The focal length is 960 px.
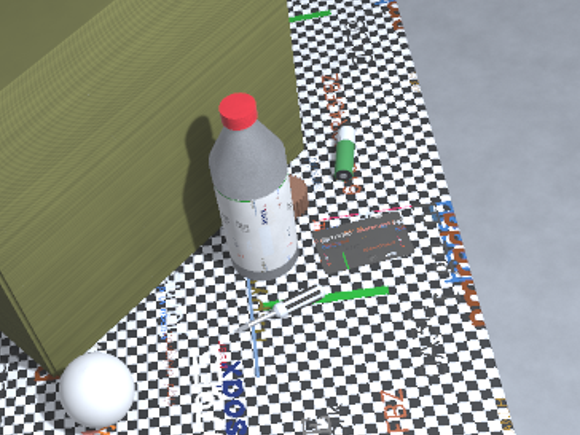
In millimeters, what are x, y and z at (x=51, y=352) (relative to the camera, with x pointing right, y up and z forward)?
(-214, -122, 841)

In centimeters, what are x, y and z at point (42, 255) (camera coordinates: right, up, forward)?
(-20.3, -3.1, 76.9)

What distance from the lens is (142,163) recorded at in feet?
2.681

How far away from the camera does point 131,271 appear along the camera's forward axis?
879 millimetres

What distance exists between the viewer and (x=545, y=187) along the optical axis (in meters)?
2.045

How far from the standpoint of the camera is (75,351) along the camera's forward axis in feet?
2.850

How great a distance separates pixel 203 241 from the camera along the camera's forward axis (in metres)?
0.951

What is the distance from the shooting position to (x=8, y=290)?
76.1 cm

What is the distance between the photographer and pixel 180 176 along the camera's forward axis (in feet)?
2.854

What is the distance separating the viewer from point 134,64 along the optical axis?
29.60 inches

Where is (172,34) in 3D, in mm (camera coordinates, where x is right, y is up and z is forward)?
(-94, 147, 771)

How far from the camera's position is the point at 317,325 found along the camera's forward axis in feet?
2.888

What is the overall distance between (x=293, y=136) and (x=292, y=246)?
0.139 meters
